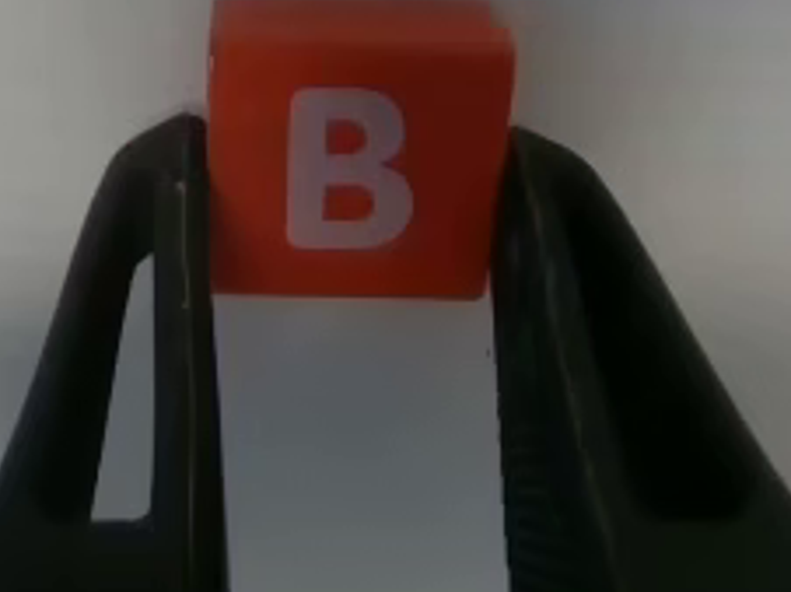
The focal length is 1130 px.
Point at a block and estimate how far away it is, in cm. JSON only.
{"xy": [362, 82], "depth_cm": 10.9}
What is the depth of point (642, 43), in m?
0.12
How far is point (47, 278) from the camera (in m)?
0.14
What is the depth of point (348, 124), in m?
0.11
